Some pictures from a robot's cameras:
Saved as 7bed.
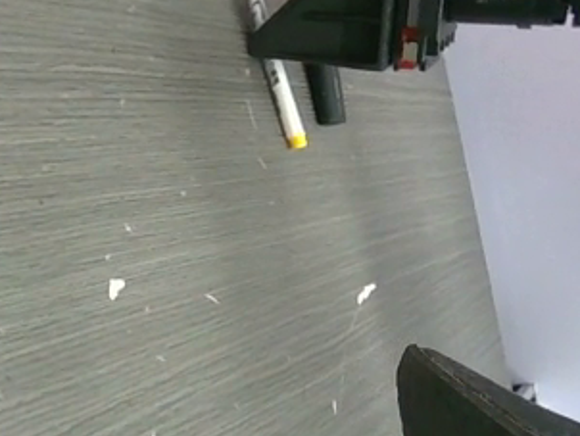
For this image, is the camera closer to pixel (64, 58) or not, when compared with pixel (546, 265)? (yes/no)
Yes
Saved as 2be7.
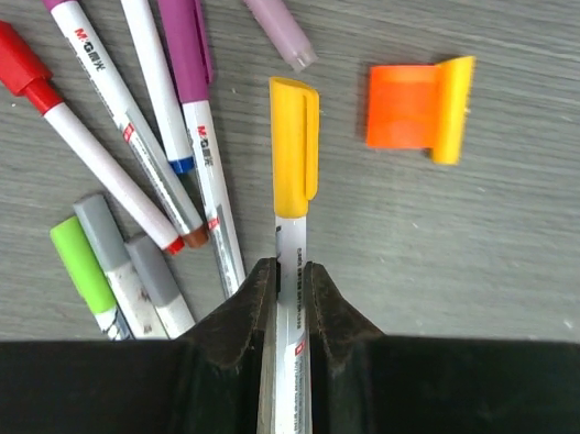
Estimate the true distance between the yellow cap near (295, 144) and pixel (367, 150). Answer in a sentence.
The direct distance between the yellow cap near (295, 144) and pixel (367, 150) works out to 0.064m.
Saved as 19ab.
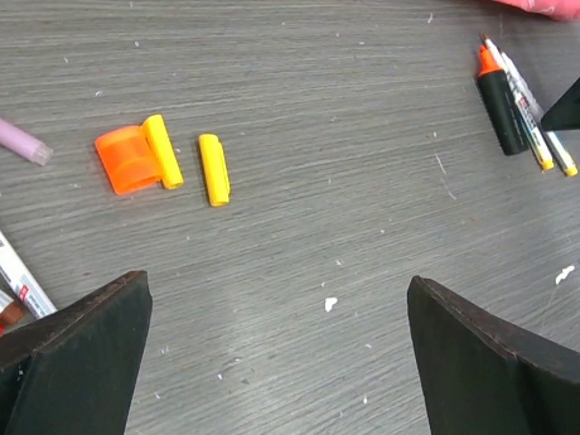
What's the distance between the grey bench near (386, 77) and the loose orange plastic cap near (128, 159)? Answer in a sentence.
The vector from the grey bench near (386, 77) to the loose orange plastic cap near (128, 159) has a length of 0.217m.
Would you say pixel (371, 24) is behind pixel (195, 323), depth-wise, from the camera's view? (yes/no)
Yes
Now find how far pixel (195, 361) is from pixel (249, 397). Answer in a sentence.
The distance separating pixel (249, 397) and pixel (195, 361) is roughly 0.036m.
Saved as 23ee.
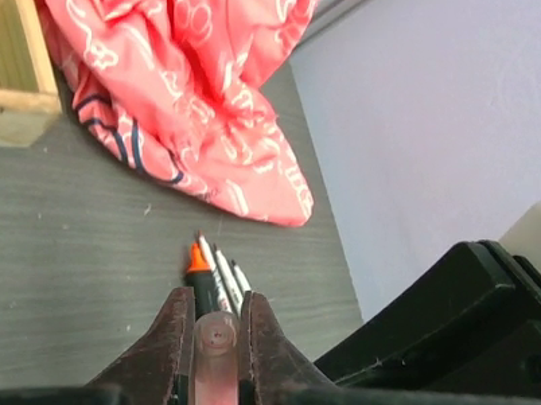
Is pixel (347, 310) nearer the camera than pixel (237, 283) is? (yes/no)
No
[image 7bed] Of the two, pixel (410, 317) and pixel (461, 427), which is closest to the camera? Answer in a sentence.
In the comparison between pixel (410, 317) and pixel (461, 427), the closer to the camera is pixel (461, 427).
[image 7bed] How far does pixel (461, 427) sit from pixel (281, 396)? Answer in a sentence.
The 3D distance between pixel (281, 396) and pixel (461, 427) comes to 0.274m.
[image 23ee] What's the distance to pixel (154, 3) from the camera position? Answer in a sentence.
Relative to the camera, pixel (154, 3) sits at a depth of 0.445m.
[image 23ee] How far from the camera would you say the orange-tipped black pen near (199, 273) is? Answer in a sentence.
The orange-tipped black pen near (199, 273) lies at roughly 0.459m from the camera.
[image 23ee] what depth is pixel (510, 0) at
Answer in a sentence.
Pixel (510, 0) lies at roughly 0.677m from the camera.
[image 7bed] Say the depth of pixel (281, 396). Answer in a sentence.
The depth of pixel (281, 396) is 0.384m.
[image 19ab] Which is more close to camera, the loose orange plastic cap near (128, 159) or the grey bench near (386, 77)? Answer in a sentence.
Of the loose orange plastic cap near (128, 159) and the grey bench near (386, 77), the one in front from the camera's view is the loose orange plastic cap.
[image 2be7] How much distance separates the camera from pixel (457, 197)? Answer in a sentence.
The estimated depth of pixel (457, 197) from the camera is 0.189m.
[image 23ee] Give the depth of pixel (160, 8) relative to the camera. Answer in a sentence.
Pixel (160, 8) has a depth from the camera of 0.448m.
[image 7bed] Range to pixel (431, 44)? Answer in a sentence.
The z-distance from the camera to pixel (431, 44) is 0.373m.
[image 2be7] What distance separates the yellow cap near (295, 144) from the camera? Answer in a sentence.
From the lens, the yellow cap near (295, 144) is about 0.124m away.
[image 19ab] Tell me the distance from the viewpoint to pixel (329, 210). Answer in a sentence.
The z-distance from the camera to pixel (329, 210) is 0.327m.
